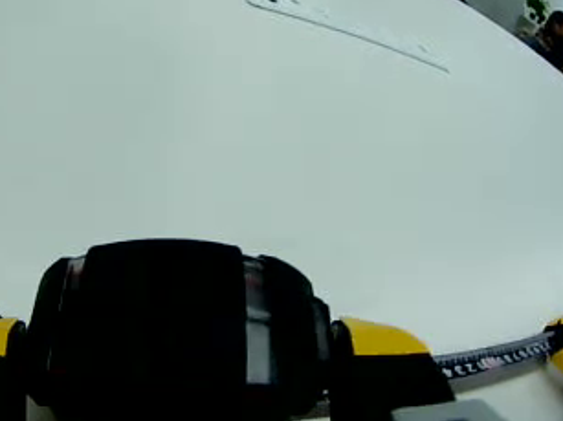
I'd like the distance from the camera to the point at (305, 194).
~22.8 cm

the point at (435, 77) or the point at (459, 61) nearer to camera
the point at (435, 77)

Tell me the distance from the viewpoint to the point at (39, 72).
~19.6 cm

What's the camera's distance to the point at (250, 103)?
~25.8 cm

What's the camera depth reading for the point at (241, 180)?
~21.4 cm

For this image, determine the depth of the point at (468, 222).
~28.5 cm

